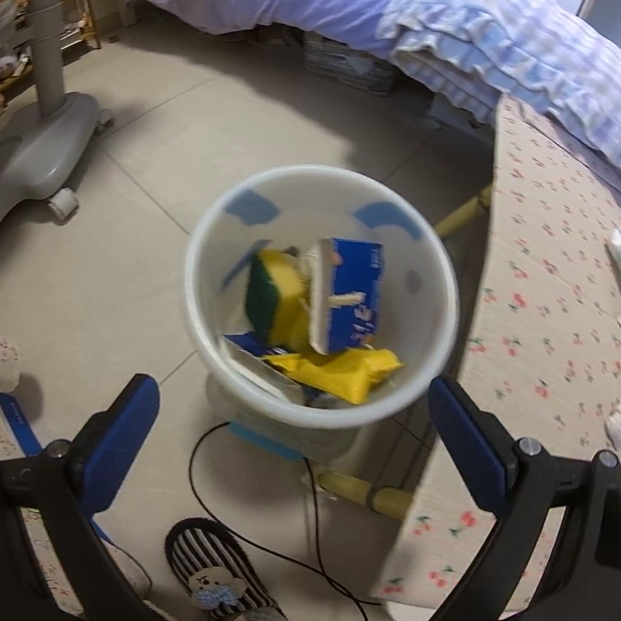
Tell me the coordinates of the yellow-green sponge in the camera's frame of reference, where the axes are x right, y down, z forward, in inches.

(-0.6, 0.1, 11.3)

